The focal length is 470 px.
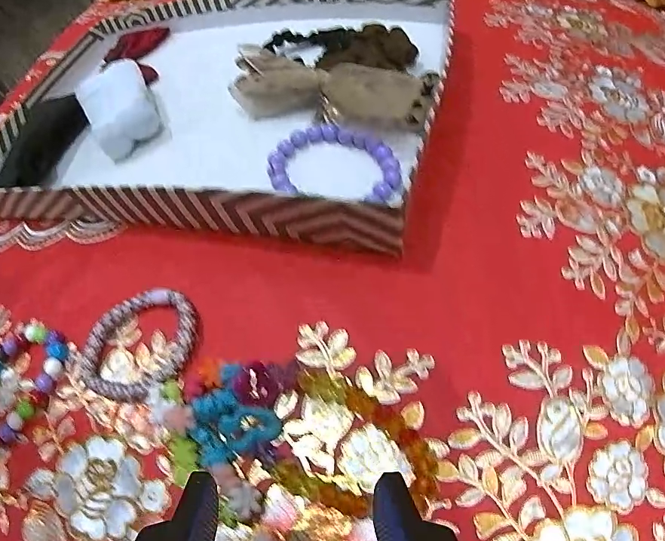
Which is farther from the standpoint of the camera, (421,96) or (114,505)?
(421,96)

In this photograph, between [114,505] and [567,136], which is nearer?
[114,505]

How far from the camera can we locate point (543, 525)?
0.139 m

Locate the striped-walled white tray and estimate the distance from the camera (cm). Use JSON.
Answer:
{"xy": [192, 209], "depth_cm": 21.6}

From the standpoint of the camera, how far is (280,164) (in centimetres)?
24.1

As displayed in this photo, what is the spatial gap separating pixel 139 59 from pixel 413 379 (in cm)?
36.6

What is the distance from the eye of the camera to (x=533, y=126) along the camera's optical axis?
0.249m

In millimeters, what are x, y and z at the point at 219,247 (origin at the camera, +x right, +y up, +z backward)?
(-56, 12, -230)

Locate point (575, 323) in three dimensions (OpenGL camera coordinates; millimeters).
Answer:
(105, -18, -181)

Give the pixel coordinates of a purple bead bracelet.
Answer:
[333,165]

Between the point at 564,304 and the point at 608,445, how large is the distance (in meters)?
0.063

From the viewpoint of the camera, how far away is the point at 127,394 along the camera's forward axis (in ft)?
0.631

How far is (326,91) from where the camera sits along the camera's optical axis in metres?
0.245

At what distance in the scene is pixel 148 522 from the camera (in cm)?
16.0

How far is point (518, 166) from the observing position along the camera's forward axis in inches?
9.18

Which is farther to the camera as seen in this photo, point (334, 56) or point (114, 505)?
point (334, 56)

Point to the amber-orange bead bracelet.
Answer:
(363, 438)

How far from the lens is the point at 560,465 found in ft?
0.494

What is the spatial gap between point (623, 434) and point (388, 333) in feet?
0.354

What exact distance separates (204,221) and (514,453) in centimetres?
17.4
